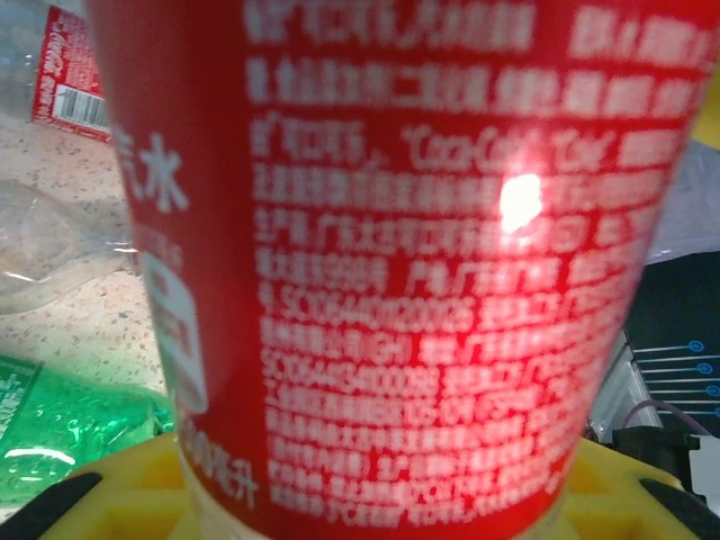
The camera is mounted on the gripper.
Which one is more in the foreground, the surface at (686, 199) or the surface at (117, 201)?
1) the surface at (117, 201)
2) the surface at (686, 199)
2

the depth at the surface at (524, 261)?
1) 4.5 cm
2) 1.2 cm
3) 8.8 cm
4) 2.4 cm
1

Depth order question: does the surface at (55, 35) come after the surface at (474, 165) going away from the camera?
1) Yes
2) No
1

The surface at (100, 338) and the surface at (658, 444): which of them is farther from the lens?
1) the surface at (658, 444)
2) the surface at (100, 338)
1

